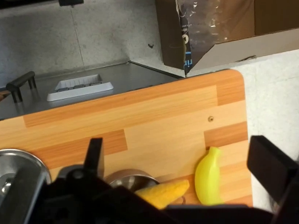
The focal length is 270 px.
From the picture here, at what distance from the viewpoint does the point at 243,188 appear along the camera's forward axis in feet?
1.345

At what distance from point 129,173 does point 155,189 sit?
4.2 centimetres

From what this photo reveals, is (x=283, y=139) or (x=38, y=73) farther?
(x=283, y=139)

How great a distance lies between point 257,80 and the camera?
977mm

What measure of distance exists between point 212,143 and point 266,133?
746 millimetres

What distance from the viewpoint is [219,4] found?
32.73 inches

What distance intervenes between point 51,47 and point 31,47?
59 millimetres

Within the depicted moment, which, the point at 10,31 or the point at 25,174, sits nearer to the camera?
the point at 25,174

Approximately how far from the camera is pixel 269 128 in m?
1.038

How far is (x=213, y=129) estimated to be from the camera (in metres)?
0.379

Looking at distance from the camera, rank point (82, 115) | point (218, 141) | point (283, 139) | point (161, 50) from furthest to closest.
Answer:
point (283, 139) → point (161, 50) → point (218, 141) → point (82, 115)

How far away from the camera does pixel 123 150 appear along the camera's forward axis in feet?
1.165

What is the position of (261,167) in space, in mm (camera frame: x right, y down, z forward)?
(58, 29, 143)

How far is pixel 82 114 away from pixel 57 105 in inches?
1.38

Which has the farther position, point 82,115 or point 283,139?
point 283,139

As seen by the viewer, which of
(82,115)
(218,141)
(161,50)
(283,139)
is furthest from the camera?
(283,139)

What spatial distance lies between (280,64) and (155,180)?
819 mm

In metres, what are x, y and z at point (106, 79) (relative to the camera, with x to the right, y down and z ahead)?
(-0.086, -0.064, 0.527)

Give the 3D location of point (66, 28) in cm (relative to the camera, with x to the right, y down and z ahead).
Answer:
(-25.9, -26.1, 82.2)

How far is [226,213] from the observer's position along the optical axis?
0.299 ft

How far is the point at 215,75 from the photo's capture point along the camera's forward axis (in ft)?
1.181

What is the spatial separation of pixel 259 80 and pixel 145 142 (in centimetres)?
75.1

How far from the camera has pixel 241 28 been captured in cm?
88.5
